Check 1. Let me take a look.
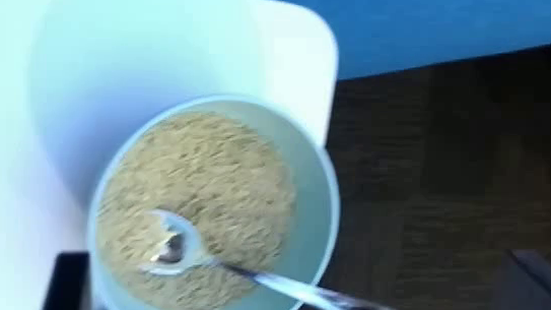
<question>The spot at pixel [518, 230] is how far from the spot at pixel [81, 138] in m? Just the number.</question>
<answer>1.22</answer>
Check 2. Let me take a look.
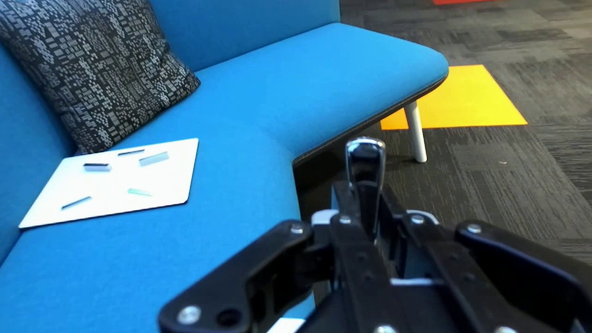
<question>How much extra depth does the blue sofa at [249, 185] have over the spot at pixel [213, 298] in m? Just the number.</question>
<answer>0.56</answer>
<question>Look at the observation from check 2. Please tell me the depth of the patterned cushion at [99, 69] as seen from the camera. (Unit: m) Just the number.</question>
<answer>0.77</answer>
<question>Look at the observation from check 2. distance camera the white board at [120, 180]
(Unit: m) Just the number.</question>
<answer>0.69</answer>
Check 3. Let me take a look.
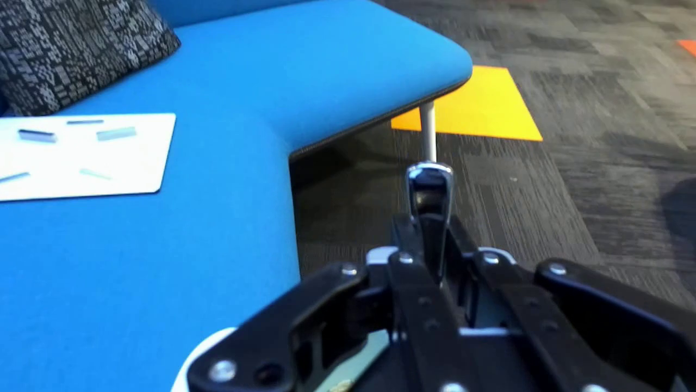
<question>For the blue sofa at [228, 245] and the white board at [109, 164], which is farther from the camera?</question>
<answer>white board</answer>
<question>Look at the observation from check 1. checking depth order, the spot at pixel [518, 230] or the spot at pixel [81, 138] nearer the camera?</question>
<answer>spot at pixel [81, 138]</answer>
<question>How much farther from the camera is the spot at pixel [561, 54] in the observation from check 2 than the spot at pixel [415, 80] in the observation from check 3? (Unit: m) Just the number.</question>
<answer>0.91</answer>
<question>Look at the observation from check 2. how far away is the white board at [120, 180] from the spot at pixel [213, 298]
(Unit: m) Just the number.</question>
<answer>0.69</answer>
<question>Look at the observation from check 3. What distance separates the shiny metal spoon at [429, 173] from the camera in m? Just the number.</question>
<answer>0.16</answer>
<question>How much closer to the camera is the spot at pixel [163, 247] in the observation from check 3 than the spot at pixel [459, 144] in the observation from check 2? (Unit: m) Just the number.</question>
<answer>0.86</answer>
